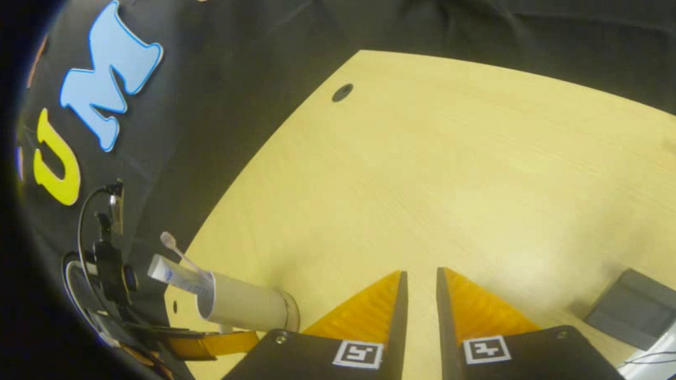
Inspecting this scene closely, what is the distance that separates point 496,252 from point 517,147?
121 mm

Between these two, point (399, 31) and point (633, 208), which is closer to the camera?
point (633, 208)

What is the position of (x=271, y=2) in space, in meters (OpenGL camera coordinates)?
(-0.191, 0.474, -0.479)

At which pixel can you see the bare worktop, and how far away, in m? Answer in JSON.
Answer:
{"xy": [481, 161], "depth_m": 0.246}

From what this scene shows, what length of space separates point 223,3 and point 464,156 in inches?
24.15

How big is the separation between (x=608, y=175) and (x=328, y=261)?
31.7 centimetres

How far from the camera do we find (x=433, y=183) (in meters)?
0.276

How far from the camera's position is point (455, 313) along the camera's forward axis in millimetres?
95

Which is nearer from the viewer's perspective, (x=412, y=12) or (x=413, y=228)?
(x=413, y=228)

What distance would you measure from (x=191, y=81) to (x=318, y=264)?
1.741ft

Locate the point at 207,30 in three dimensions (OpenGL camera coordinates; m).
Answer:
(-0.324, 0.382, -0.460)

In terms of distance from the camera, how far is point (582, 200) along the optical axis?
15.5 cm

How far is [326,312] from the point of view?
0.940 feet

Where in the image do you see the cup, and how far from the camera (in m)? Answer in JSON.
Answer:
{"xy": [244, 303], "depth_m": 0.273}

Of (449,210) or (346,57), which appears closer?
(449,210)

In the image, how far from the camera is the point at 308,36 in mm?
571

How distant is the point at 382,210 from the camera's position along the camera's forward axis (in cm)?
30.8

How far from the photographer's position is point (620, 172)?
0.135 metres

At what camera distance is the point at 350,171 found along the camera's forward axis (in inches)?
15.14
